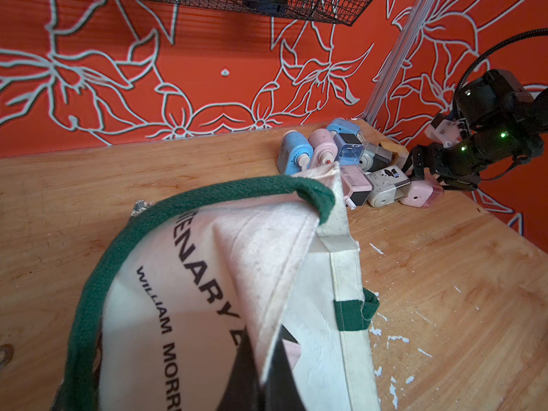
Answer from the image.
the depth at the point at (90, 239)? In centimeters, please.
Close to 33 centimeters.
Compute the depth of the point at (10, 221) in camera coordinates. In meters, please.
The depth is 0.31 meters.
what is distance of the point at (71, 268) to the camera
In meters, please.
About 0.29 meters from the camera.
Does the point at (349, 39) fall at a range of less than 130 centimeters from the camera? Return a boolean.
True
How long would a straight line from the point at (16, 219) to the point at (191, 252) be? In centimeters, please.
Approximately 41 centimeters.
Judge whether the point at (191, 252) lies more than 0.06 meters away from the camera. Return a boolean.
True
